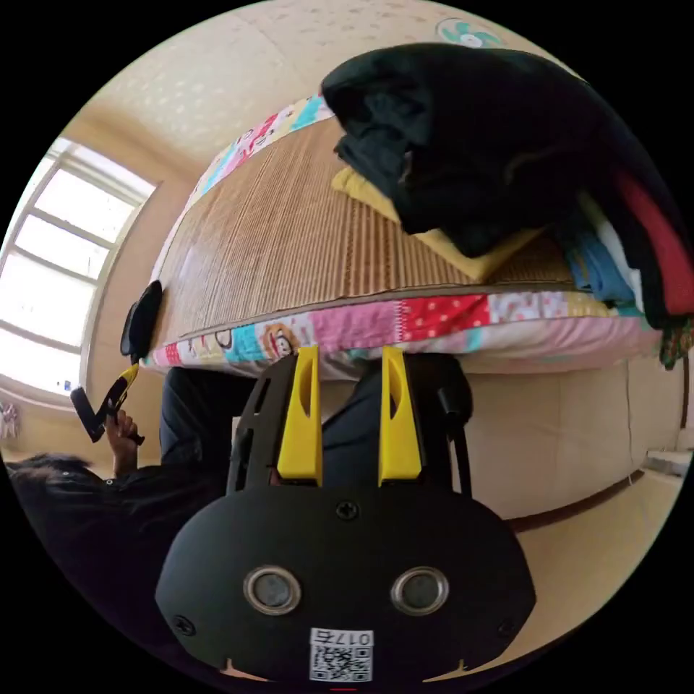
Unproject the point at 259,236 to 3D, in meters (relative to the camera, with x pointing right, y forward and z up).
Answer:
(-0.179, 0.348, 0.242)

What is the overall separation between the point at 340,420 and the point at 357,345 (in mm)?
97

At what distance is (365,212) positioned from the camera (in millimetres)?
259

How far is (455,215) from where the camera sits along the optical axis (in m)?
0.125

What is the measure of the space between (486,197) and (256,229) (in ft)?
1.390

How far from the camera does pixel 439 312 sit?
204mm

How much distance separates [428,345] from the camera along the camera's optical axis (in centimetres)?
22.5

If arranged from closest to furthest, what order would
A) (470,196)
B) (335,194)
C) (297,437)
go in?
(297,437) → (470,196) → (335,194)

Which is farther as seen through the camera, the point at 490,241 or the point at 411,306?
the point at 411,306

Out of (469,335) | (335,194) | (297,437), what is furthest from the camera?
(335,194)

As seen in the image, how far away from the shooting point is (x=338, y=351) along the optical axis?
271 millimetres

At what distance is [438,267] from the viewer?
0.208 metres

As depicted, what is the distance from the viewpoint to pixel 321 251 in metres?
0.274

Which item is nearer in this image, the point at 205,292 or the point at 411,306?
the point at 411,306

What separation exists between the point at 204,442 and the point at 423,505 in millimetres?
552

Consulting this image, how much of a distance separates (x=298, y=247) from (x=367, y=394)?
0.250 meters

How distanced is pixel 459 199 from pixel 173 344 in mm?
669

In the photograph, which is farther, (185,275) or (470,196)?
(185,275)

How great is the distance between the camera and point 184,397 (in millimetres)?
435

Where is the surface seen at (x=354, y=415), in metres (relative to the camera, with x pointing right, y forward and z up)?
(0.009, 0.235, -0.071)

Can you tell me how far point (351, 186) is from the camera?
24.9cm

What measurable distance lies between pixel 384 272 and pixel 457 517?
0.238 metres

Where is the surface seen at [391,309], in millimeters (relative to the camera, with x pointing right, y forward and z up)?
(51, 223, 52)
